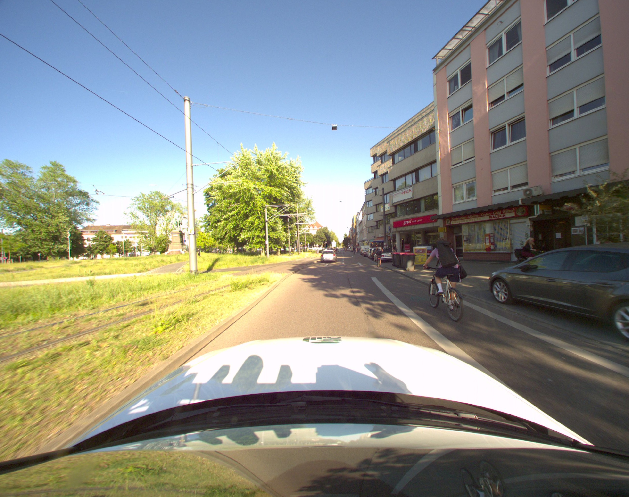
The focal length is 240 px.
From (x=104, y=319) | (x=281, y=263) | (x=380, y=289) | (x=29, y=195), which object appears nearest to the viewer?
(x=104, y=319)

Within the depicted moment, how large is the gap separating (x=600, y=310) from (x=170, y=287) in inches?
510

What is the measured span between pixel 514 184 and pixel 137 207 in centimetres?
8811

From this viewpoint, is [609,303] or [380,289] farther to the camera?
[380,289]

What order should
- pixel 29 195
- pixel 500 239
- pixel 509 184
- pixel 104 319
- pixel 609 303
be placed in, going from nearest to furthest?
pixel 609 303
pixel 104 319
pixel 509 184
pixel 500 239
pixel 29 195

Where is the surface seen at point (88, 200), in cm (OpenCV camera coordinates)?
(-5352, -1072, 5457)

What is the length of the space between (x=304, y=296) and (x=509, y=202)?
1420 centimetres

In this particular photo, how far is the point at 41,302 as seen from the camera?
691 centimetres

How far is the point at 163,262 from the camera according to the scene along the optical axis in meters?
28.1

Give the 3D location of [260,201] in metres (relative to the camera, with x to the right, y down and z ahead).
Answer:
(-7.67, -5.94, 31.21)

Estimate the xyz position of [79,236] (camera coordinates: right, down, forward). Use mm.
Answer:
(-57322, -2637, 56340)

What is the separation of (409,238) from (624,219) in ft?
144

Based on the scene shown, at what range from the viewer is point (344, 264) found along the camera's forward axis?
881 inches

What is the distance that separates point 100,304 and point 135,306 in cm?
159

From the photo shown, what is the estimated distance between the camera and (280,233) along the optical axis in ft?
107

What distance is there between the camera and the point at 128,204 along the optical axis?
243 feet

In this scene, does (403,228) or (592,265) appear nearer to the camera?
(592,265)

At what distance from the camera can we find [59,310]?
21.0 ft

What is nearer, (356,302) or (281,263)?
(356,302)

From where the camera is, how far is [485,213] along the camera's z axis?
657 inches

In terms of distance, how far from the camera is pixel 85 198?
5368 cm

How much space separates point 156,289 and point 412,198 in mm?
30292

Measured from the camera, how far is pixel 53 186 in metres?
46.8
